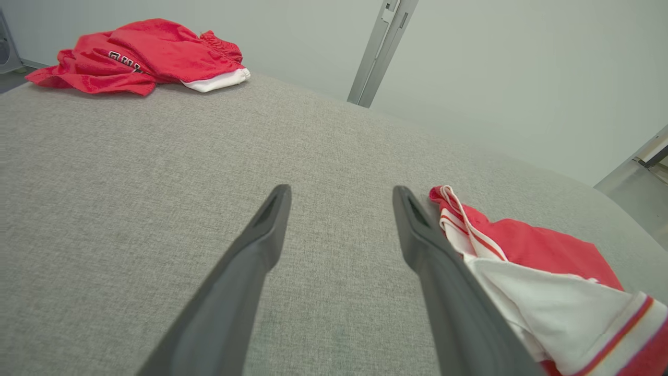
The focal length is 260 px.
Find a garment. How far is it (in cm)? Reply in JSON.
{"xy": [142, 55], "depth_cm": 27.5}
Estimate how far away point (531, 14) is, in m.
0.595
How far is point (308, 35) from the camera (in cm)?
64.8
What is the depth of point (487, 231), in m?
0.246
